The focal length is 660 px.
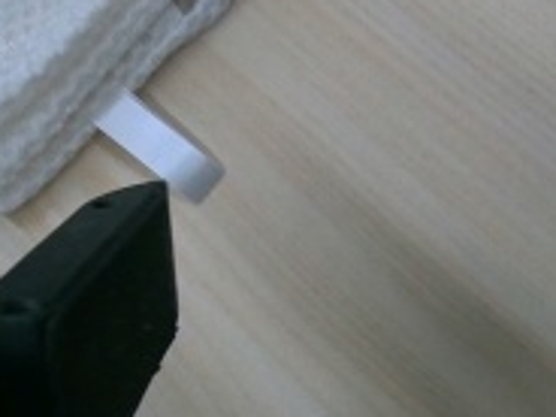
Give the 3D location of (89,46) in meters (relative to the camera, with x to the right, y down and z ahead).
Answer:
(-0.039, -0.034, 0.142)

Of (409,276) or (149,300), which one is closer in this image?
(149,300)

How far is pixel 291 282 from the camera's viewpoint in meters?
0.15

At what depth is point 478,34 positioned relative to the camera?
5.62 inches

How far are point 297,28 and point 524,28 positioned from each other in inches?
2.05

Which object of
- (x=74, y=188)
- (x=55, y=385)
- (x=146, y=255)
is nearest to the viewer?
(x=55, y=385)

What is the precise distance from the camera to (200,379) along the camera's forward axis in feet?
0.49

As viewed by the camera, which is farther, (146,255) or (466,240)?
(466,240)

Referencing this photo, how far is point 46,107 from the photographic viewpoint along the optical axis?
145 millimetres

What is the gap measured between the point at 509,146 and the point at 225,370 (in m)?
0.08

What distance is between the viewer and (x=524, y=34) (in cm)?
14.0

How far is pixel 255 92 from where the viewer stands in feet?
0.51

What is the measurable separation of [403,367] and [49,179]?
0.09 meters

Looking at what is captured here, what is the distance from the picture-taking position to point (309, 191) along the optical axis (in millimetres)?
148

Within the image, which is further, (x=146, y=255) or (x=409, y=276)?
(x=409, y=276)

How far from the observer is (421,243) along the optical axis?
0.462 feet

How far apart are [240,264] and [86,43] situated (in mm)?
57

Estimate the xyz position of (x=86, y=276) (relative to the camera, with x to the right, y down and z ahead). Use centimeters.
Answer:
(-2.0, 0.7, 7.4)

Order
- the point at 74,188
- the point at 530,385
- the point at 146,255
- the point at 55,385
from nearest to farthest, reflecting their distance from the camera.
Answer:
the point at 55,385 → the point at 146,255 → the point at 530,385 → the point at 74,188

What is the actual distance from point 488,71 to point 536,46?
12mm

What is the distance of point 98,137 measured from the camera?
16.2cm

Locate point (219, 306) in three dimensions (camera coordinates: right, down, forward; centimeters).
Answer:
(-1.3, 2.2, 15.1)
